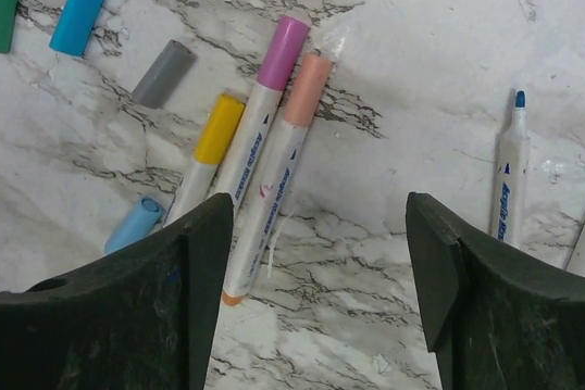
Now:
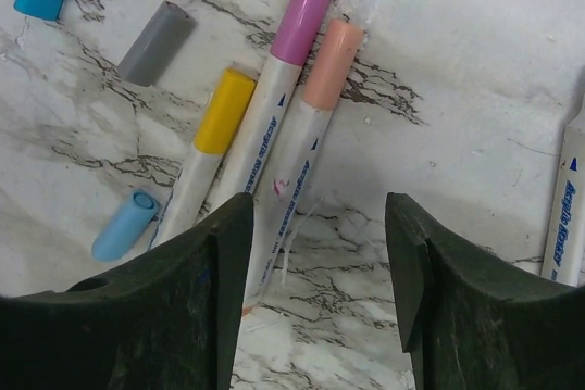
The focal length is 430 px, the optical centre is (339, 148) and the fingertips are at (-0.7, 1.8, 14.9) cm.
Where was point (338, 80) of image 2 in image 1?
[312, 102]
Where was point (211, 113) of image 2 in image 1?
[208, 130]
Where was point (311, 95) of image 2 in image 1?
[290, 114]
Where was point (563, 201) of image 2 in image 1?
[501, 200]
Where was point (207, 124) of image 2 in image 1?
[204, 139]
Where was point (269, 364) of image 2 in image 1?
[257, 351]
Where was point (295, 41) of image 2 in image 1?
[276, 71]
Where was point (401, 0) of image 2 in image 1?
[362, 37]
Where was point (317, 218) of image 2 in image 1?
[297, 219]
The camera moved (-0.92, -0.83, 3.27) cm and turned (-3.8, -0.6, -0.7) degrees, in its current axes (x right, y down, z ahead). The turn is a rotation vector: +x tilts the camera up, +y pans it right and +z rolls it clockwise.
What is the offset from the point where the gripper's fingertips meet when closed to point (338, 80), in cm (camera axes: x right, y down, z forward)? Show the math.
Same point in image 1: (312, 102)
Lens distortion: small
With the camera's turn undone = (312, 102) rotated by (3.8, 0.6, 0.7) degrees = (317, 73)
Disparity in x = 317 - 338 = -21 px
Pixels from centre = 317 - 339 = -22 px
Depth = (focal length * move right - pixels from centre * move ahead) / disparity = (430 * (-0.92) - (-22) * 3.27) / (-21) = (-395.6 - (-71.94)) / (-21) = -323.66 / (-21) = 15.4 cm
Right of the camera = (x - centre x) * depth / focal length = (338 - 339) * 15.4 / 430 = 0.0 cm
Down from the camera = (y - centre y) * depth / focal length = (80 - 148) * 15.4 / 430 = -2.4 cm
Offset = (right, down, depth) - fingertips = (0.0, -2.4, 15.4) - (-0.7, 1.8, 14.9) = (0.7, -4.2, 0.5) cm
Would closing now pinch that exact spot? no
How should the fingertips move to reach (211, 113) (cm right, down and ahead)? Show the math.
Same point in image 1: (208, 130)
Lens distortion: small
With the camera's turn undone = (208, 130) rotated by (3.8, 0.6, 0.7) degrees = (213, 100)
Disparity in y = 100 - 113 = -13 px
Pixels from centre = 100 - 148 = -48 px
Depth = (focal length * move down - pixels from centre * move ahead) / disparity = (430 * (-0.83) - (-48) * 3.27) / (-13) = (-356.9 - (-156.96)) / (-13) = -199.94 / (-13) = 15.4 cm
Right of the camera = (x - centre x) * depth / focal length = (211 - 339) * 15.4 / 430 = -4.6 cm
Down from the camera = (y - centre y) * depth / focal length = (113 - 148) * 15.4 / 430 = -1.3 cm
Offset = (right, down, depth) - fingertips = (-4.6, -1.3, 15.4) - (-0.7, 1.8, 14.9) = (-3.9, -3.1, 0.5) cm
Would closing now pinch that exact spot? no
